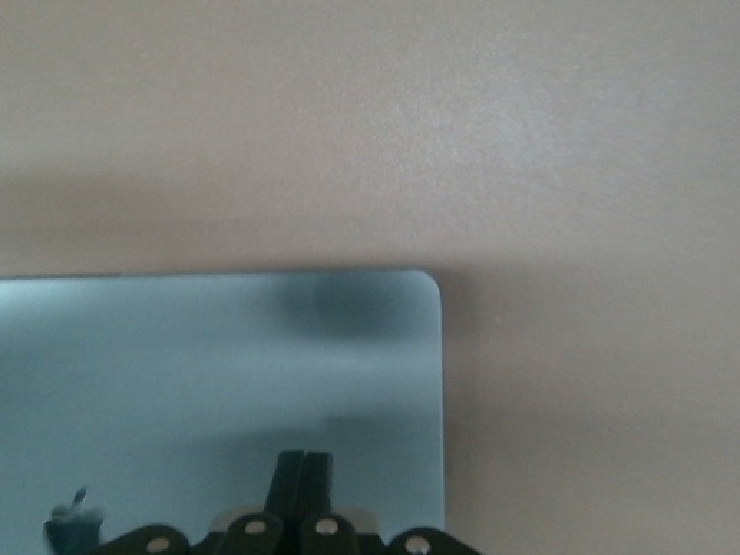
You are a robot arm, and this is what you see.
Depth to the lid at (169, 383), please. The depth is 8.5 inches.
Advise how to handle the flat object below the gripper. Gently, by its edges, without scratching it.
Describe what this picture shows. Part of a closed, silvery Apple laptop lies on a plain beige surface, with a dark gripper at the bottom edge.
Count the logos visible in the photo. One logo.
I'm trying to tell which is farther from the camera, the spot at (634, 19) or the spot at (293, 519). Looks like the spot at (634, 19).
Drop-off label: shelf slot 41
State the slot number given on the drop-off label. The slot number is 41.
